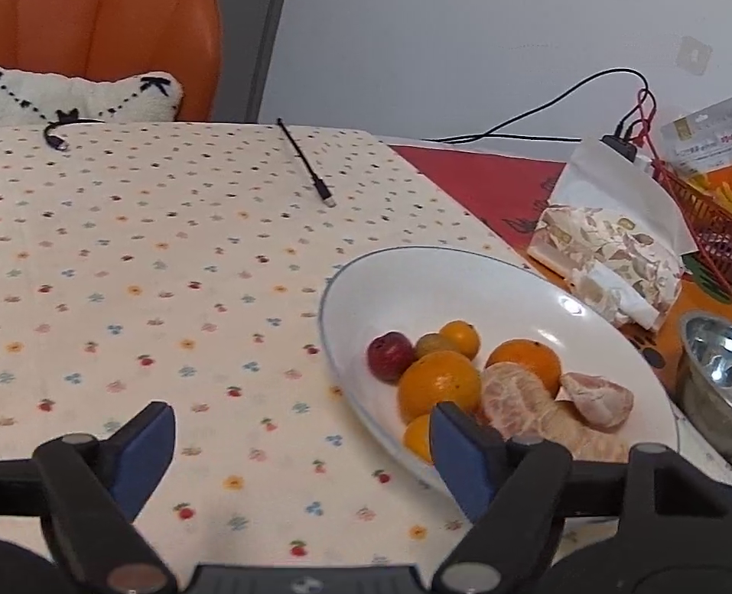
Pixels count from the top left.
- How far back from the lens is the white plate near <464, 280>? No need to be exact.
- 0.36 metres
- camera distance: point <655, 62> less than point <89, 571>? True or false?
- false
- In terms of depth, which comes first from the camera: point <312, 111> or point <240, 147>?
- point <240, 147>
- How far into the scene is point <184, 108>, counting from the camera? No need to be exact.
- 0.82 metres
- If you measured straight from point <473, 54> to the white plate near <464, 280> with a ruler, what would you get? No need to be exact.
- 0.91 metres
